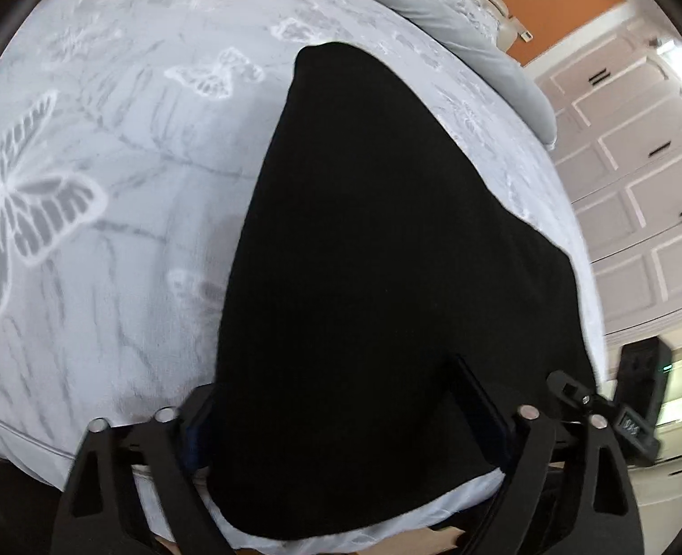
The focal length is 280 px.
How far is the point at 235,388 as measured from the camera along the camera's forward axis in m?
0.087

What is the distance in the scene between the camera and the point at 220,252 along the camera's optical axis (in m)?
0.117

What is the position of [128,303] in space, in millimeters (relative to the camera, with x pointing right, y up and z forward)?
(-87, -10, 88)

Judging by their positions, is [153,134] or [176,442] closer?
[176,442]

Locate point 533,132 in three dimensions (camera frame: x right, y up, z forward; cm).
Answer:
(79.2, 60.2, 81.8)

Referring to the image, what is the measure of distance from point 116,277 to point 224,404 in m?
0.070

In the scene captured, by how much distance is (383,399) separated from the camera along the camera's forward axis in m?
0.107

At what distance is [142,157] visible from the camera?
4.21 inches

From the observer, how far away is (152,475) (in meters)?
0.041

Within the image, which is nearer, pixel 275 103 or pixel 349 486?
pixel 349 486

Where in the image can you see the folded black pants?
(375, 275)

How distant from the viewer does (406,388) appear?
11.2cm

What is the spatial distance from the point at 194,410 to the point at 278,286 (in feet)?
0.177

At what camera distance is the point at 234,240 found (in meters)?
0.122

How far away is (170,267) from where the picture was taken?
0.338ft

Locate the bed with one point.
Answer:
(102, 190)

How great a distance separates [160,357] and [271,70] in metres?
0.216

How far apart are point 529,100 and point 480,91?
42.1cm

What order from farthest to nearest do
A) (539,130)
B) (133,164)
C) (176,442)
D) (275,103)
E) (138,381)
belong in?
(539,130), (275,103), (133,164), (138,381), (176,442)
